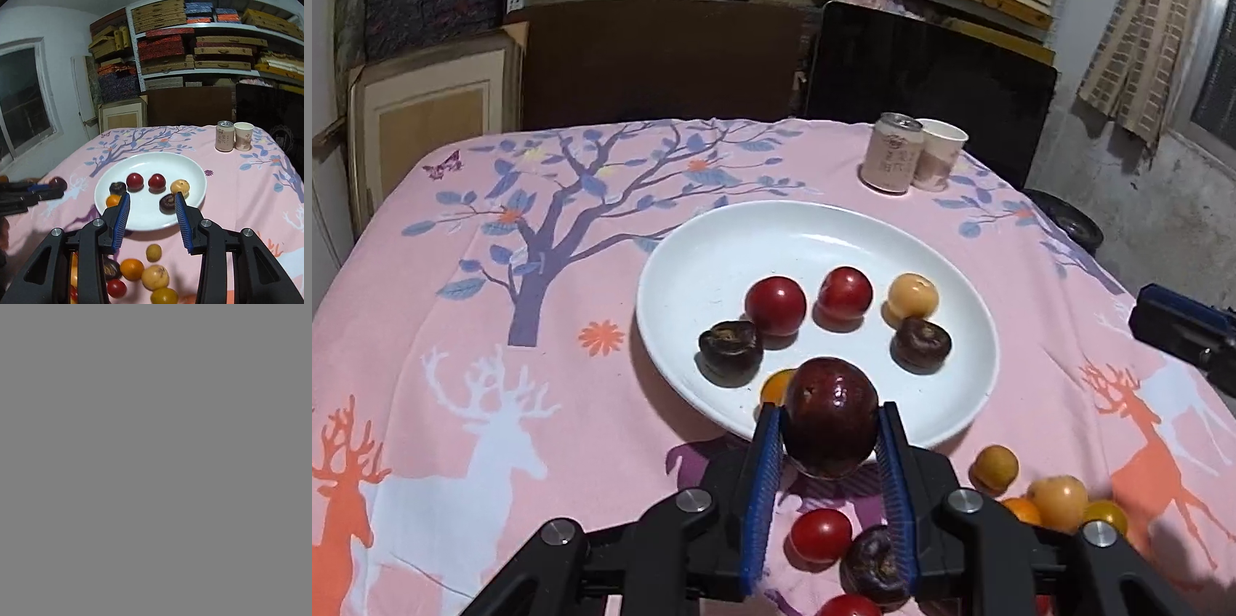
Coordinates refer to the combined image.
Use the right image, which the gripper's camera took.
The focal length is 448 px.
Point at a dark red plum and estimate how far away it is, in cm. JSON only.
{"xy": [831, 426], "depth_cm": 10.8}
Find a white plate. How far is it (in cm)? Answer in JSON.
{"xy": [703, 264], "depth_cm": 33.3}
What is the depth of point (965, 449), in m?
0.274
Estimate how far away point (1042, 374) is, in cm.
33.9
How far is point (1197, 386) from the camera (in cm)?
35.9
